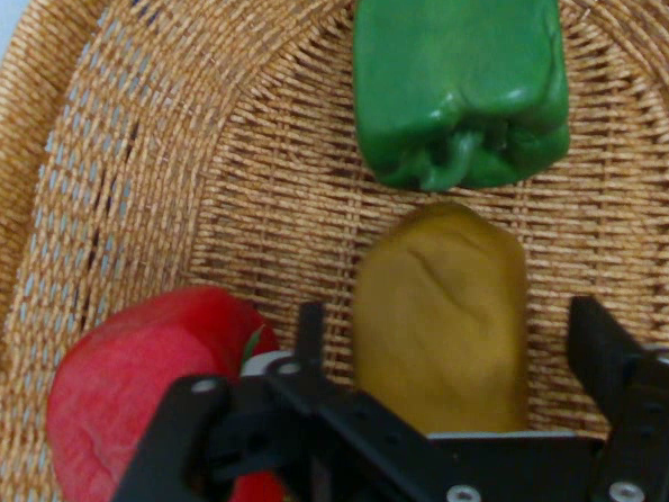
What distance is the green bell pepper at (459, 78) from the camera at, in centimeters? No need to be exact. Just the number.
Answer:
19
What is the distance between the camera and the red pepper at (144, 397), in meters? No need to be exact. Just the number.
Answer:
0.19
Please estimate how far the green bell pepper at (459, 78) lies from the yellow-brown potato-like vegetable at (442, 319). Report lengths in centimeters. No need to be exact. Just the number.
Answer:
7
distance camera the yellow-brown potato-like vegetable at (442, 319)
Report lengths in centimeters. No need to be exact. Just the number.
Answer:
20
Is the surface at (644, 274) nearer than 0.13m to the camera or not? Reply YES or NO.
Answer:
NO
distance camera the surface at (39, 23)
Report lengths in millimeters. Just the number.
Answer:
228
